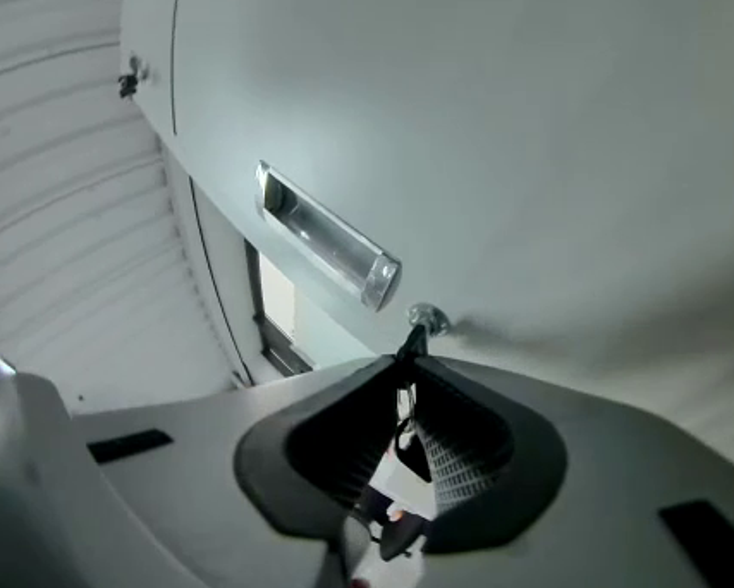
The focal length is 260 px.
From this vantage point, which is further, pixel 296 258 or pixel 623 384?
pixel 296 258

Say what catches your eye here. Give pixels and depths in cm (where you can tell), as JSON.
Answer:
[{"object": "recessed handle", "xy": [327, 236], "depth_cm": 14.0}, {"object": "small round lock", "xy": [425, 318], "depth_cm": 12.7}, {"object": "dangling tag", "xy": [413, 485]}]

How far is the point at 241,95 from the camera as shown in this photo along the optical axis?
0.123m

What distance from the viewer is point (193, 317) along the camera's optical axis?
2.826 m

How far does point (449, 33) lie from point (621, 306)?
11.0 centimetres

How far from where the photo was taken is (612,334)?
0.075 metres

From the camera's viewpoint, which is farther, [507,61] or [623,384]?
[623,384]

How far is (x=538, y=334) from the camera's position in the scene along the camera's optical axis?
95mm

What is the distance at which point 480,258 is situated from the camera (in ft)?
0.303

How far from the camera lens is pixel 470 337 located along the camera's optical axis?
120 mm

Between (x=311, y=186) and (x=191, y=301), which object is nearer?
(x=311, y=186)

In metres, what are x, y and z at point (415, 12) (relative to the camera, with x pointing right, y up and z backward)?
(0.012, 0.089, -0.052)

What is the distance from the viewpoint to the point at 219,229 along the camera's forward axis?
194.9 cm

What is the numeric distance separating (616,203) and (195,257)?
2502 millimetres

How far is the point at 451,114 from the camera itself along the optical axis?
0.220 feet

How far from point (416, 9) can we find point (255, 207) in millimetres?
157

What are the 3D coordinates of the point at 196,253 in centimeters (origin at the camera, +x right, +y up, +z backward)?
(-142.4, 27.7, -200.9)
